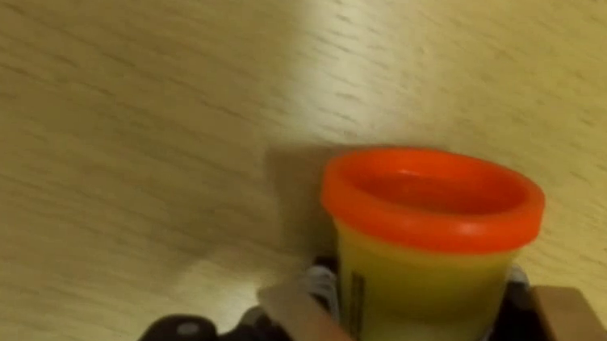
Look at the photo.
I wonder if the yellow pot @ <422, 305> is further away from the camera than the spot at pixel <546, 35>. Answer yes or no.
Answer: no
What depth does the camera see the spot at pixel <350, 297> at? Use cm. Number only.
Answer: 14
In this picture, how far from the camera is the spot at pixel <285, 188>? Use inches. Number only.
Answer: 7
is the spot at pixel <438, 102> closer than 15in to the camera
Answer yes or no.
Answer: yes
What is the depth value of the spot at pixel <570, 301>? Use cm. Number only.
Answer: 13
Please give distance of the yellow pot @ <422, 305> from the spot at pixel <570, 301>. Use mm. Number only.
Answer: 34
